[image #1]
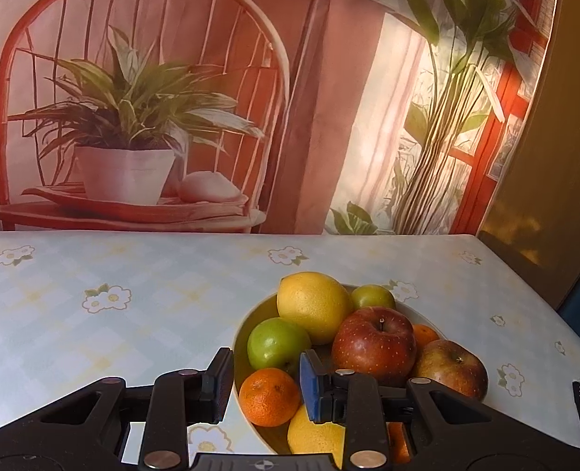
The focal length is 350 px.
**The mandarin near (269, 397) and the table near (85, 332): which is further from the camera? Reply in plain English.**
The table is more distant.

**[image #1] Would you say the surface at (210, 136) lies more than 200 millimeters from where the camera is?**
yes

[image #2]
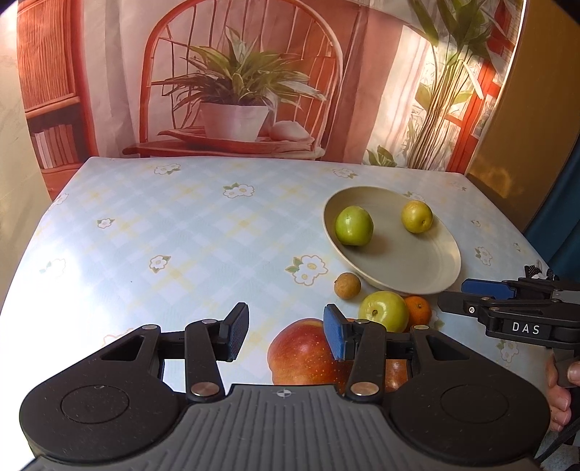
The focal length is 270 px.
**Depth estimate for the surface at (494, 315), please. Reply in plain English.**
Somewhere near 143 millimeters.

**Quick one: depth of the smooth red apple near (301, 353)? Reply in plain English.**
Depth: 180 millimeters.

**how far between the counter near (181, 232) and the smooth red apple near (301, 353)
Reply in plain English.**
Approximately 215 millimeters.

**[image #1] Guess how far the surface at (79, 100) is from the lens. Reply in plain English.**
Approximately 364 millimeters.

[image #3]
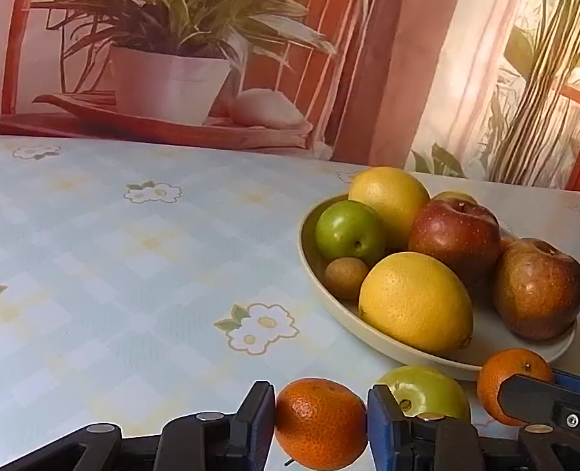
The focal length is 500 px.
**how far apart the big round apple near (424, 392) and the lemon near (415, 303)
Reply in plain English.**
Straight line: 58 millimeters.

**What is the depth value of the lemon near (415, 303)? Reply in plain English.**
Roughly 240 millimeters.

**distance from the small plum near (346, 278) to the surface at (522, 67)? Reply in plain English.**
My estimate is 500 millimeters.

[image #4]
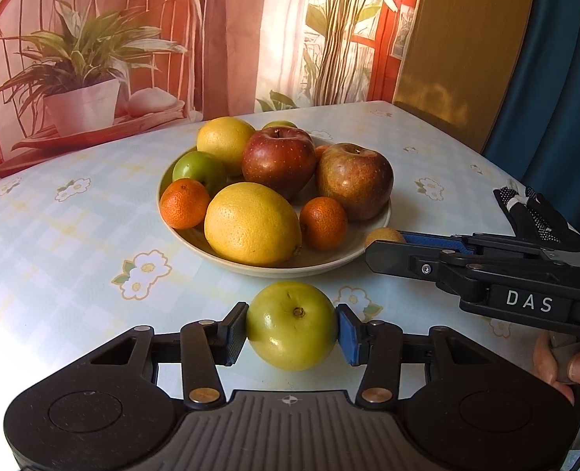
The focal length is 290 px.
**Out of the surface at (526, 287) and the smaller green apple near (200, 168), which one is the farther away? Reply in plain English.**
The smaller green apple near (200, 168) is further.

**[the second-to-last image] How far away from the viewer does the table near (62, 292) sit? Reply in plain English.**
It's roughly 265 millimeters from the lens.

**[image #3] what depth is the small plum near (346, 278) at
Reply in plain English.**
That's 289 millimeters.

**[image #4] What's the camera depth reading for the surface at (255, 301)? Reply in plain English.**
I'd estimate 133 millimeters.

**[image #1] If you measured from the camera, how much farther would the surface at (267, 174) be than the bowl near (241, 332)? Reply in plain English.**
Close to 265 millimeters.

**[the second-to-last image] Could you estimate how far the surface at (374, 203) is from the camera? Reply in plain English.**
Close to 336 millimeters.

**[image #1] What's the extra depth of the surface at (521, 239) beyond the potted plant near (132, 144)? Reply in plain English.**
The surface at (521, 239) is 259 millimeters farther back.

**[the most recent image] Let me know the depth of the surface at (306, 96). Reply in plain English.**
It's roughly 585 millimeters from the lens.

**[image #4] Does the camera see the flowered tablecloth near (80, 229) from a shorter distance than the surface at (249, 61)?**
yes

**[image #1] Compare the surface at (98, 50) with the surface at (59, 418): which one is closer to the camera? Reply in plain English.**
the surface at (59, 418)

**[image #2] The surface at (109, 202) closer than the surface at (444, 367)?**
no

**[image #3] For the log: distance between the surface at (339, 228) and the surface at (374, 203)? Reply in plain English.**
Roughly 44 millimeters in a straight line.

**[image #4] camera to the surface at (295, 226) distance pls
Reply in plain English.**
Somewhere near 182 millimeters.

